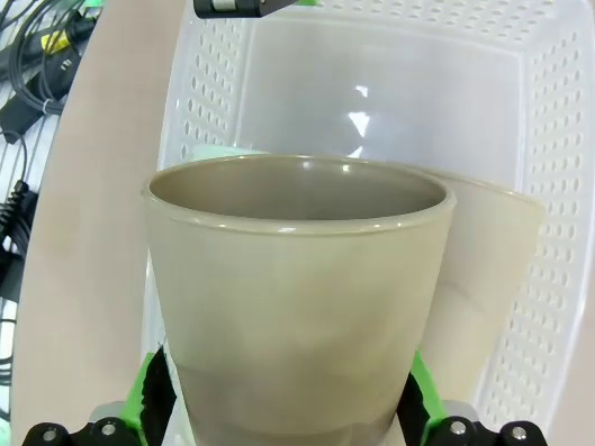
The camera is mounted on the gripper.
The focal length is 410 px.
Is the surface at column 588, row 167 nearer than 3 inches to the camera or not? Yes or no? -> No.
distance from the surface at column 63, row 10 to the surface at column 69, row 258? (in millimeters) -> Approximately 399 millimeters.
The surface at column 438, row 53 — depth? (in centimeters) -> Approximately 27.3 centimeters.
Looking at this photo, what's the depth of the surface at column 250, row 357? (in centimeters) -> Approximately 8.5 centimeters.
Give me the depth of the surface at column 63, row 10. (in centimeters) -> Approximately 44.9 centimeters.
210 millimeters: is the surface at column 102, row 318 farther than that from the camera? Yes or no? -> Yes.
